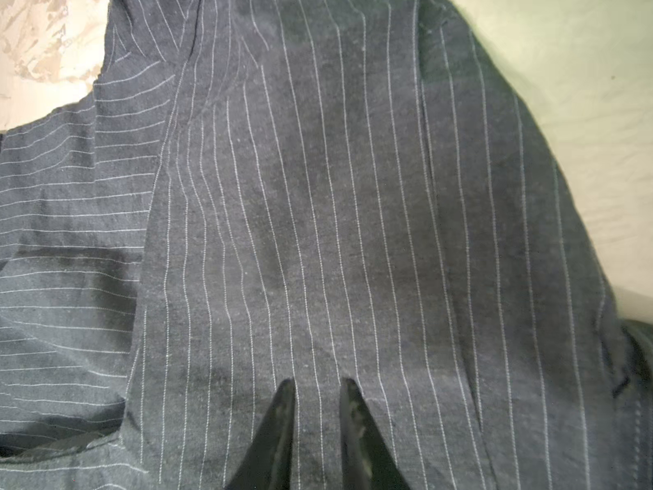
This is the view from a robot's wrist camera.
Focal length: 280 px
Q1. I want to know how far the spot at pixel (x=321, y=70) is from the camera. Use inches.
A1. 5.7 in

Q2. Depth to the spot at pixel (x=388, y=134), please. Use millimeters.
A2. 139 mm

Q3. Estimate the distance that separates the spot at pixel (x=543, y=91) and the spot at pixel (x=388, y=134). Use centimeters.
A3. 6.7 cm

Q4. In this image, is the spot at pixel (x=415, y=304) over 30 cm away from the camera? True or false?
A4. False

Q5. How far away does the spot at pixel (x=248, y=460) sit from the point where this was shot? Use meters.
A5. 0.062 m

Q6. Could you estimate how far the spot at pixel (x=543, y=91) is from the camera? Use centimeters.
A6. 12.4 cm

